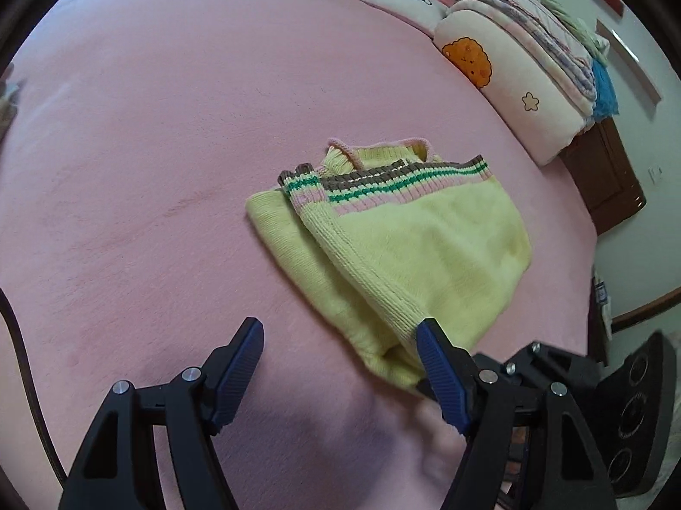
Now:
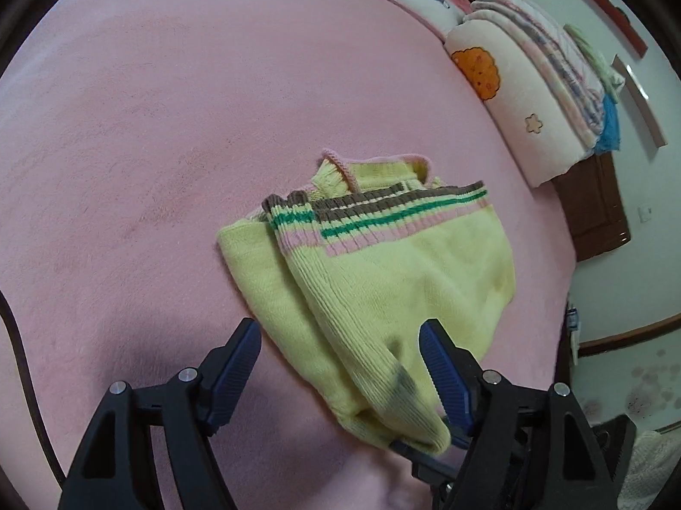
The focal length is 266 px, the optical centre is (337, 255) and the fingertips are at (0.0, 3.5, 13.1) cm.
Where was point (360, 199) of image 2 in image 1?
[365, 174]
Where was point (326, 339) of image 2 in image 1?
[344, 278]
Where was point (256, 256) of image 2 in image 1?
[277, 216]
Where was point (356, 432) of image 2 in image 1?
[383, 375]
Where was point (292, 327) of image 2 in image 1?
[313, 271]
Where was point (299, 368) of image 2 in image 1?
[322, 310]
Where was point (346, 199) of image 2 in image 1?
[352, 174]
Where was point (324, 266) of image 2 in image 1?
[331, 218]
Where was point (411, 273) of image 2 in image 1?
[419, 228]
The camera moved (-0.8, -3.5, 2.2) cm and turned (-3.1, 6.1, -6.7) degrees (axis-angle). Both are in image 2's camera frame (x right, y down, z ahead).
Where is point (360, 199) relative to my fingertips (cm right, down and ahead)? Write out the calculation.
Match in image 1: (365, 174)
Lens distortion: small
Without the rotation = (365, 174) rotated by (3.1, -6.1, 6.7) degrees = (347, 161)
Shift in y = 161 − 199 = -38 px
Pixels from centre = 161 − 255 = -94 px
Depth = (focal length × move down − pixels from centre × move ahead) ÷ shift = (266 × (-3.5) − (-94) × 2.2) ÷ (-38) = (-931 − (-206.8)) ÷ (-38) = -724.2 ÷ (-38) = 19.1 cm
Right of the camera = (x − centre x) × depth ÷ focal length = (360 − 337) × 19.1 ÷ 266 = 1.7 cm
Down from the camera = (y − centre y) × depth ÷ focal length = (199 − 255) × 19.1 ÷ 266 = -4.0 cm
From the fingertips = (right, down, depth) − fingertips = (1.7, -4.0, 19.1) − (0.0, 3.5, 13.1) = (1.7, -7.5, 6.0) cm
Between the fingers? no
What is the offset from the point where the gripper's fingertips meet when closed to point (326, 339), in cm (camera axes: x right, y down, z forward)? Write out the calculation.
Match in image 1: (344, 278)
Lens distortion: small
Without the rotation = (344, 278) rotated by (3.1, -6.1, 6.7) degrees = (314, 263)
Shift in y = 263 − 339 = -76 px
Pixels from centre = 263 − 255 = 8 px
Depth = (focal length × move down − pixels from centre × move ahead) ÷ shift = (266 × (-3.5) − 8 × 2.2) ÷ (-76) = (-931 − 17.6) ÷ (-76) = -948.6 ÷ (-76) = 12.5 cm
Right of the camera ≈ -0.5 cm
Down from the camera ≈ 4.1 cm
From the fingertips = (right, down, depth) − fingertips = (-0.5, 4.1, 12.5) − (0.0, 3.5, 13.1) = (-0.5, 0.6, -0.6) cm
Between the fingers? yes
